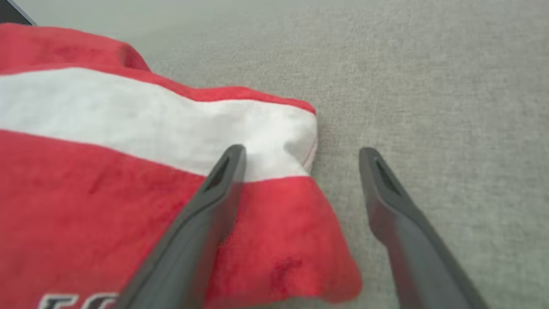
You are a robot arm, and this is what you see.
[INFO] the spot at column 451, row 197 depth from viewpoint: 10 centimeters
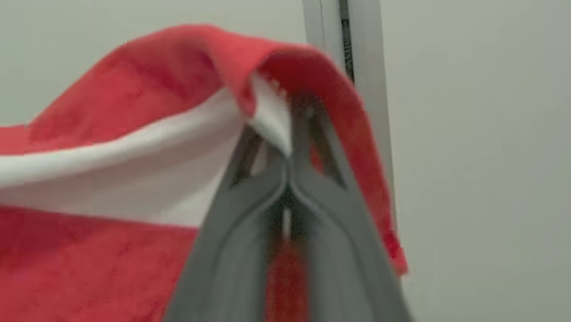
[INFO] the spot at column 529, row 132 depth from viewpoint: 52 centimeters
